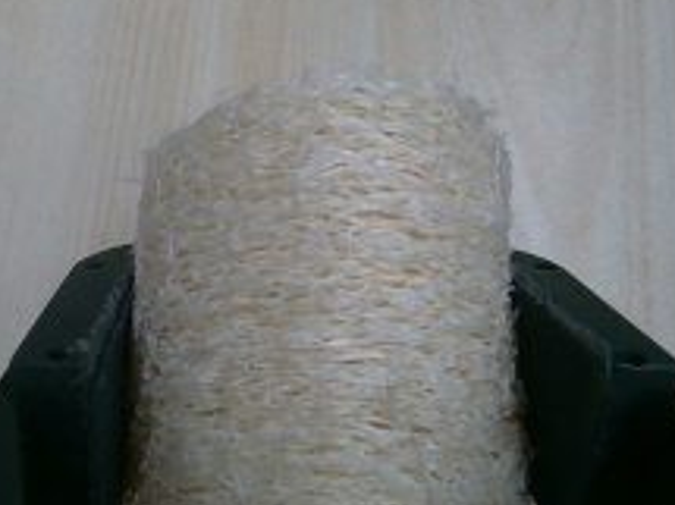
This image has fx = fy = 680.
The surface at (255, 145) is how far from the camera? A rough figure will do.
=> Roughly 7 cm.
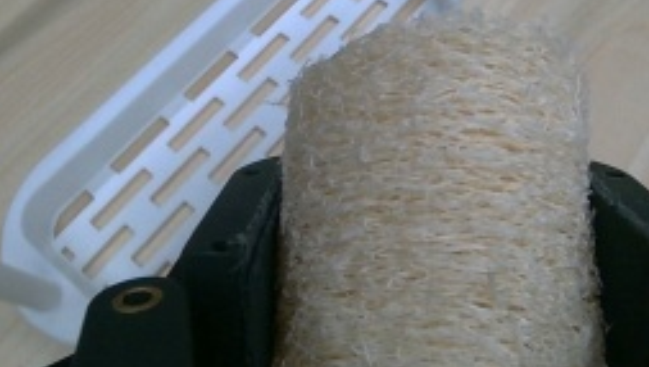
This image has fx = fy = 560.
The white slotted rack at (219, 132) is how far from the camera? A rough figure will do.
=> Roughly 18 cm.
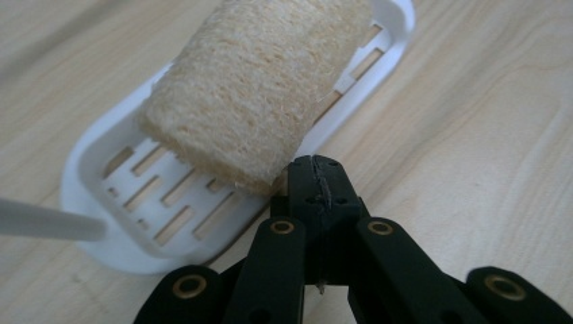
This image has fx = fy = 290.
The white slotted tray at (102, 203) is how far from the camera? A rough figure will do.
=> Roughly 10 cm.
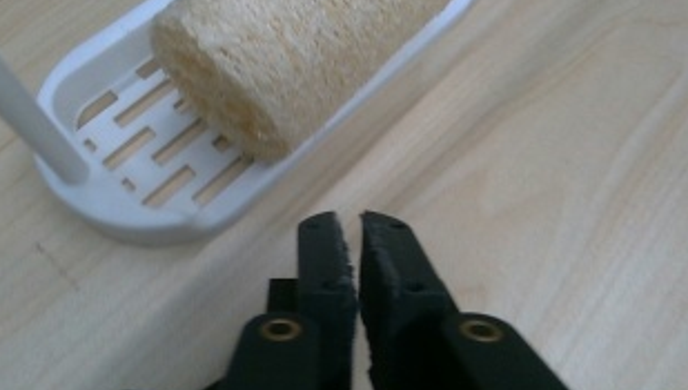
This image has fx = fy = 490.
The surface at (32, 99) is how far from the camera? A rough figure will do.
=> Roughly 9 cm.
